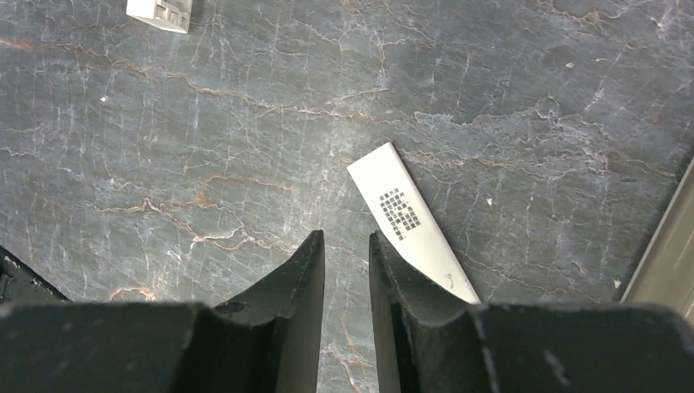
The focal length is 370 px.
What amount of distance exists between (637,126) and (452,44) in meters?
0.096

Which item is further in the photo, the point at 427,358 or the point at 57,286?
the point at 57,286

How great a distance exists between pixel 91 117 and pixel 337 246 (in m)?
0.206

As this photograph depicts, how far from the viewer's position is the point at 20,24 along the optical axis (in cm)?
28.1

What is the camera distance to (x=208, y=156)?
0.795ft

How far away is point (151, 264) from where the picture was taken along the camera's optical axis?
26.7 cm

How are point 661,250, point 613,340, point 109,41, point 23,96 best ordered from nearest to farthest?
point 613,340 → point 661,250 → point 109,41 → point 23,96

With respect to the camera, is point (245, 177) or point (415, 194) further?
point (245, 177)

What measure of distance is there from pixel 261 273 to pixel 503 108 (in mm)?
173

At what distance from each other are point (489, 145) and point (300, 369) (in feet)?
0.510

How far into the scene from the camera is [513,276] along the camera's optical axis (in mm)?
193

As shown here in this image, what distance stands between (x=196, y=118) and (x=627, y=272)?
0.260 metres

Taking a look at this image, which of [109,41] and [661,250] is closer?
[661,250]

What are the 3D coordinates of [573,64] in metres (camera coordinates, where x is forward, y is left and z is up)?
(0.175, -0.109, 0.063)

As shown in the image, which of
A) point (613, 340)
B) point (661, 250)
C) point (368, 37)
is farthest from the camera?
point (368, 37)

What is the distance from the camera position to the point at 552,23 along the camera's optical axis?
6.94 inches

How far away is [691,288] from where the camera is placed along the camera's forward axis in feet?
0.500

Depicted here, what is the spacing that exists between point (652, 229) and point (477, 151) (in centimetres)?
8.9

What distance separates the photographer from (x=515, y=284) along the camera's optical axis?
19.4 centimetres

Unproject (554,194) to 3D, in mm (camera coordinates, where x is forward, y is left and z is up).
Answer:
(184, -105, 1)

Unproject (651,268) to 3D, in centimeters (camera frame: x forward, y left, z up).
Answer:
(16.2, -13.6, -3.2)

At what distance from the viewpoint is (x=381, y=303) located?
0.092 m

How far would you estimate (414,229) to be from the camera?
0.202m
